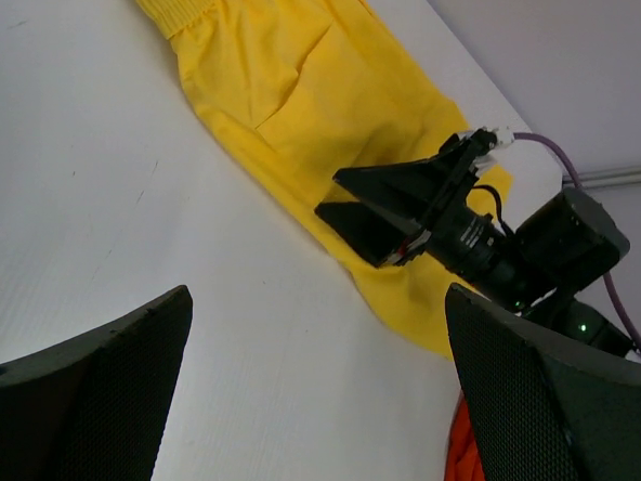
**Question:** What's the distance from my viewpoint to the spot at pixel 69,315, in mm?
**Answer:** 278 mm or so.

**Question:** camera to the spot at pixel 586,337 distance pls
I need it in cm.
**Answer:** 32.8 cm, roughly.

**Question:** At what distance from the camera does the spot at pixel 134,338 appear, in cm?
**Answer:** Roughly 10.5 cm.

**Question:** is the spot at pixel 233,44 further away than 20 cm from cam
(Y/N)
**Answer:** Y

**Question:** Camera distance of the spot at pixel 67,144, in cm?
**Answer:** The spot at pixel 67,144 sits about 28.1 cm away.

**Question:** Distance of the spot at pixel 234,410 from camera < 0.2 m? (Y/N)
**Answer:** N

